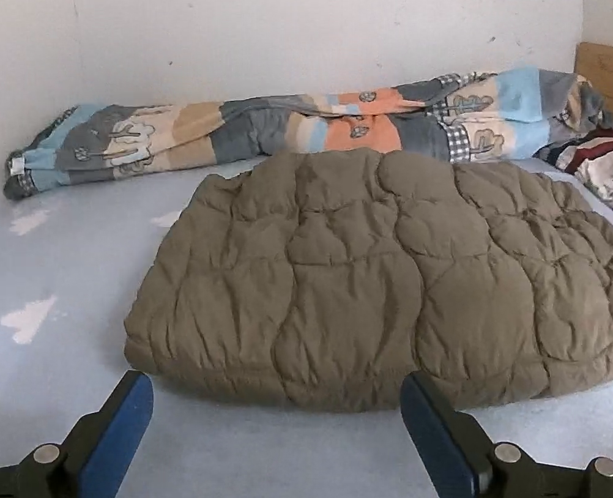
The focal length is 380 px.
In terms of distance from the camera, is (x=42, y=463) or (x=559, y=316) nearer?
(x=42, y=463)

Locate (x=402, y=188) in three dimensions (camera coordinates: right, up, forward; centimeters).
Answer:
(10.1, 6.3, 38.2)

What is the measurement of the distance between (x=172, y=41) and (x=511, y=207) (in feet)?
4.139

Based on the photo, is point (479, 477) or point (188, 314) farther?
point (188, 314)

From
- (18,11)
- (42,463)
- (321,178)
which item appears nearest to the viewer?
(42,463)

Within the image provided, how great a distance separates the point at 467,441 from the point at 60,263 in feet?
2.081

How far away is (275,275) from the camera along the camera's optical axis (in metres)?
0.301

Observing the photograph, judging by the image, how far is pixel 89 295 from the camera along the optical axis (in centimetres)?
45.1

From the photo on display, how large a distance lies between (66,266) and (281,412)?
1.456 ft

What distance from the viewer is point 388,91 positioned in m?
0.978

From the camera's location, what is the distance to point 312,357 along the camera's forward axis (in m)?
0.253

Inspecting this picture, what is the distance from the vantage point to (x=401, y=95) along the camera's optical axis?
943mm

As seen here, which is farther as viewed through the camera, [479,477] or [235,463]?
[235,463]

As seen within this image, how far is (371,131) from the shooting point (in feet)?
2.736

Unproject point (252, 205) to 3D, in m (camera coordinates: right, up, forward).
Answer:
(-0.058, 0.047, 0.403)

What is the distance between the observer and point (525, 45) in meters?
1.106

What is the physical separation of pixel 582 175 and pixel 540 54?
0.699 metres

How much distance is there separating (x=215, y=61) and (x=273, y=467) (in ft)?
4.265

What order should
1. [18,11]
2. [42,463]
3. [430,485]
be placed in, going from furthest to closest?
[18,11]
[430,485]
[42,463]

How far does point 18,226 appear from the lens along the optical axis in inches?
26.86

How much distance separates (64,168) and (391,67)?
3.582 ft

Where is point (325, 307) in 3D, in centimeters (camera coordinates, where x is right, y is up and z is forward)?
(1.4, -4.2, 27.2)

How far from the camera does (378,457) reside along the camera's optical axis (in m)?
0.257
